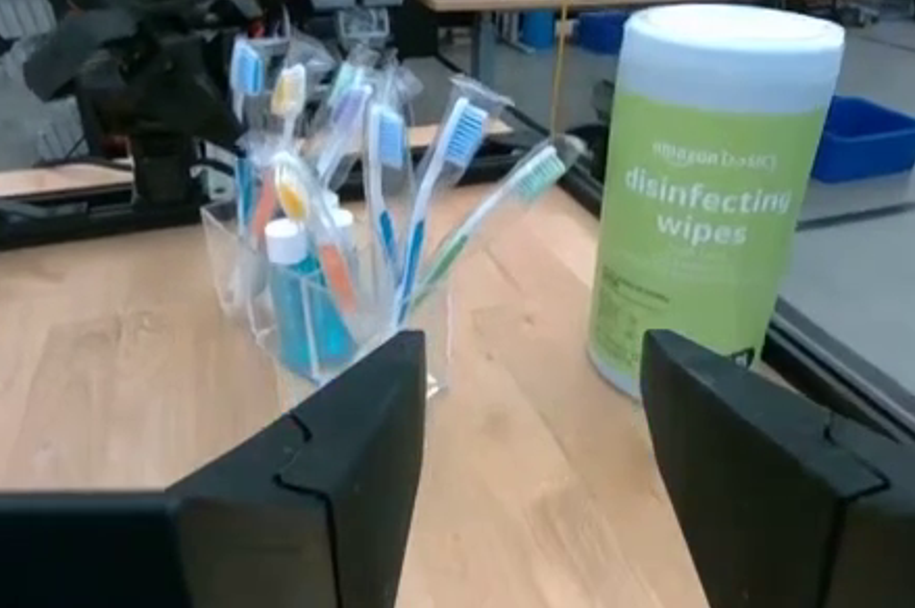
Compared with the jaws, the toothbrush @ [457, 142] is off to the left.
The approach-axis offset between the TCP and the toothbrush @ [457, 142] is 21.7 centimeters.
